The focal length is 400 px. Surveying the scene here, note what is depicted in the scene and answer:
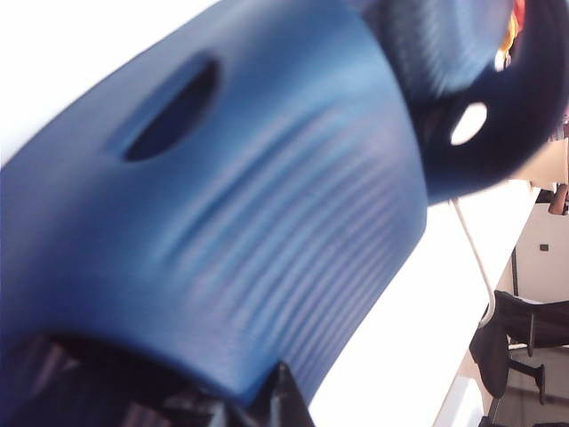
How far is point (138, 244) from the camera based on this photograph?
84mm

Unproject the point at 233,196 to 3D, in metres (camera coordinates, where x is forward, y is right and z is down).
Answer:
(0.097, -0.014, -0.004)

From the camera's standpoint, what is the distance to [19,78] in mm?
115

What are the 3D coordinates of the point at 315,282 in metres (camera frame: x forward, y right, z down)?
(0.116, 0.007, 0.019)

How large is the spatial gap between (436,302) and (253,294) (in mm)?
380

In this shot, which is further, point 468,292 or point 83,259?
point 468,292

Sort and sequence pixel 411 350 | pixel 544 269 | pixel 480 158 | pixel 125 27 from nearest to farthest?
pixel 125 27 < pixel 480 158 < pixel 411 350 < pixel 544 269

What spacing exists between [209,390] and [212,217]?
37 mm

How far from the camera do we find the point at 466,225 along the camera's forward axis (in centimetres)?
52.4

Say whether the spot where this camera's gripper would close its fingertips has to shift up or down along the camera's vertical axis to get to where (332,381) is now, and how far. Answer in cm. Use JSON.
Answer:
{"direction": "down", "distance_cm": 6.8}

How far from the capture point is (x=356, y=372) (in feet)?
0.939

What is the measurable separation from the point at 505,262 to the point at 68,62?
0.776 meters

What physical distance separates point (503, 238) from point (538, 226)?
3877mm

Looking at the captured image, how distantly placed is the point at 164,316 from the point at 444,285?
42.0 centimetres

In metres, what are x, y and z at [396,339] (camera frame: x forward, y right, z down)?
(0.343, 0.088, 0.105)

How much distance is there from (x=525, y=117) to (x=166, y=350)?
15.3 cm

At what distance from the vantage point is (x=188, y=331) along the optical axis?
86 millimetres

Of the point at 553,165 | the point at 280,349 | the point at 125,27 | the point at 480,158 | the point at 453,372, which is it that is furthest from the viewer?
the point at 553,165

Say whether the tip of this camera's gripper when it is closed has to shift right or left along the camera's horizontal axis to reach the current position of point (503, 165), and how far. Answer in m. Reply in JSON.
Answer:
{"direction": "right", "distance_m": 0.098}

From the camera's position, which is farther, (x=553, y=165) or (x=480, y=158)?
(x=553, y=165)

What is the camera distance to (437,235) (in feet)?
1.424

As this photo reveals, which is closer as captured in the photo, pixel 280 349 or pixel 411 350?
pixel 280 349

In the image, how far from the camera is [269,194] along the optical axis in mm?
104

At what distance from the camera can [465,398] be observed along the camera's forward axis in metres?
0.538

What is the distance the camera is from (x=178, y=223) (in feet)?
0.292

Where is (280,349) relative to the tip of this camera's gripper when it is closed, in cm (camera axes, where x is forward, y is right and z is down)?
(1.2, 0.6, -0.2)

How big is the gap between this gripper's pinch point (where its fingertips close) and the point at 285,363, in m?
0.010
